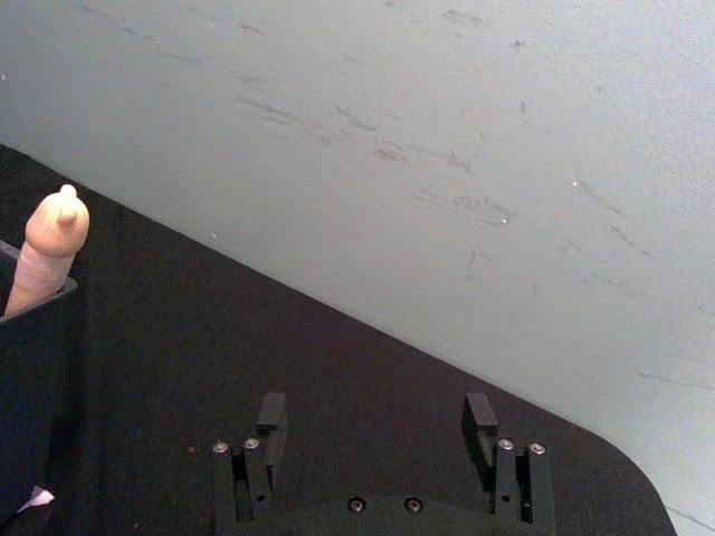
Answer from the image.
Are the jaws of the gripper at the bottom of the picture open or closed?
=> Open
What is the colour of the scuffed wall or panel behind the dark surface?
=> Light grey
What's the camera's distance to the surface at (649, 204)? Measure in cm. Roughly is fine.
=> ~35 centimetres.
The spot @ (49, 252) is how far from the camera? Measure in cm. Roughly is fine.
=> ~14 centimetres.
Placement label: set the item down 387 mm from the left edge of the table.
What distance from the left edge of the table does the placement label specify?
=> The label specifies 387 mm.
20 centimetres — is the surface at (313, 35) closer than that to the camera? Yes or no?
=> No.
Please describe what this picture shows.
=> The picture shows a robot gripper over a dark surface beside a scuffed panel, with a beige, round-ended object protruding from a dark container at the left.
